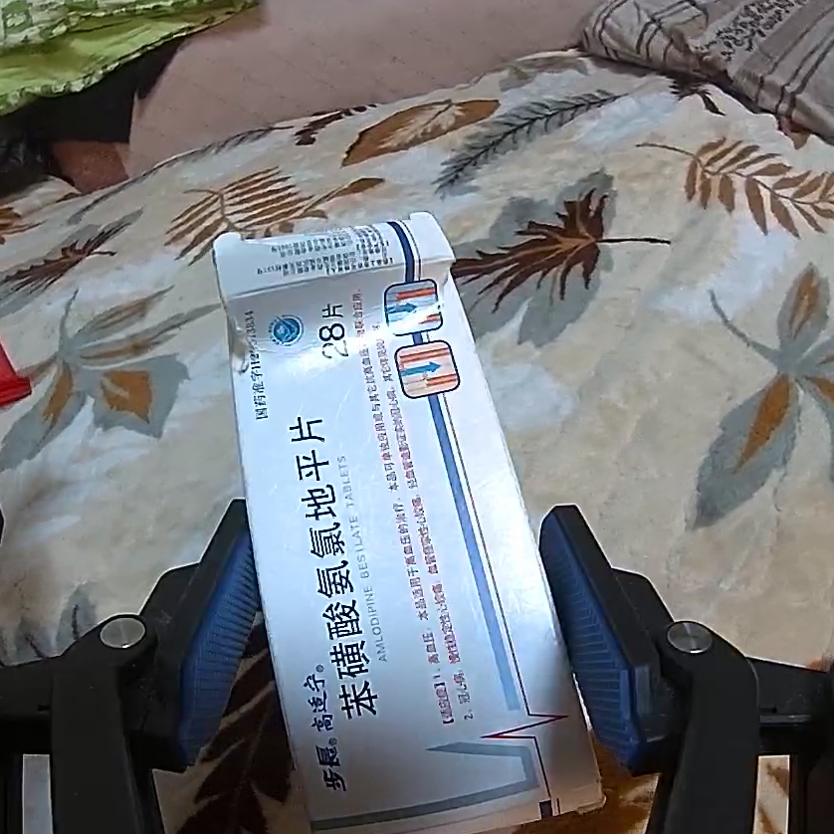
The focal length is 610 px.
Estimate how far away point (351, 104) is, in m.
0.643
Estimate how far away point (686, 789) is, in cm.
4.7
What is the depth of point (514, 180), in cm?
39.4
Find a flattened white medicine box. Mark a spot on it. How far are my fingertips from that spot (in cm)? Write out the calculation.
Where the fingertips would meet: at (406, 526), depth ~ 12.9 cm
Flattened white medicine box: at (402, 516), depth ~ 10.6 cm
Ahead = object depth - fingertip depth = 10.6 - 12.9 = -2.3 cm
Right of the fingertips ~ -0.1 cm
Down from the fingertips ~ -0.8 cm
Straight-line distance = sqrt(ahead**2 + right**2 + down**2) = sqrt((-2.3)**2 + (-0.1)**2 + (-0.8)**2) = 2.4 cm
